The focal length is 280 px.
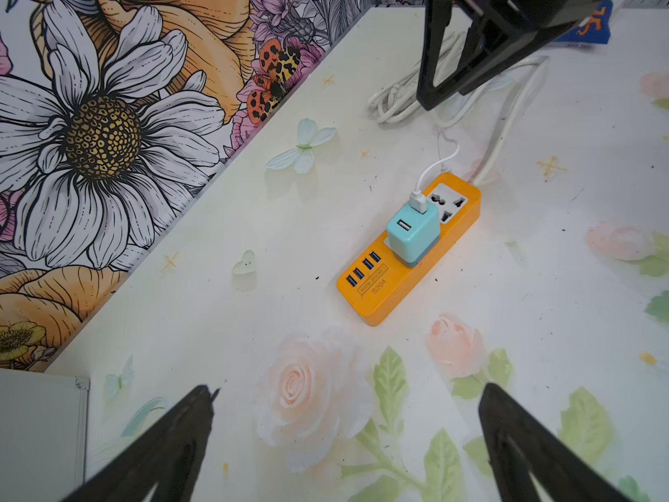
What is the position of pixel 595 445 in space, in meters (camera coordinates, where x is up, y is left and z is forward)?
(-0.122, -0.176, 0.184)

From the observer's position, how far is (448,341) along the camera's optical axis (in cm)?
24.5

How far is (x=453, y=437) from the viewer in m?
0.214

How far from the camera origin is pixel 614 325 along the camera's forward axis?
8.11 inches

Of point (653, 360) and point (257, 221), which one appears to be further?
point (257, 221)

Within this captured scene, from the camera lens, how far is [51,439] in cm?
31.2

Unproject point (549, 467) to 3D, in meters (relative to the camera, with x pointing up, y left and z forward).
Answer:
(-0.047, -0.050, 0.064)

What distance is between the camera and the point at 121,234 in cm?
45.4

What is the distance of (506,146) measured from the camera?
1.010 feet

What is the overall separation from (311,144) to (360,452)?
0.373 m

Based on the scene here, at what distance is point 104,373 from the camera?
1.237ft

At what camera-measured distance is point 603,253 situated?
0.750ft

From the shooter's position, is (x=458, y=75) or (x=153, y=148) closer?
(x=458, y=75)

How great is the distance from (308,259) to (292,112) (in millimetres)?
282

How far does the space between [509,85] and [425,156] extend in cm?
14.1

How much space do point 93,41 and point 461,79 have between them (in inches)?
16.74

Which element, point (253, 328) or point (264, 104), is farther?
point (264, 104)

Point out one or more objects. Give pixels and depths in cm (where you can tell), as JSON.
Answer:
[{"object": "teal plug adapter", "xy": [412, 235], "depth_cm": 21.7}, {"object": "orange power strip", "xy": [407, 278], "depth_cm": 25.6}, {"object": "thick coiled white cord", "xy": [399, 100]}, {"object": "blue packet", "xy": [581, 33]}]
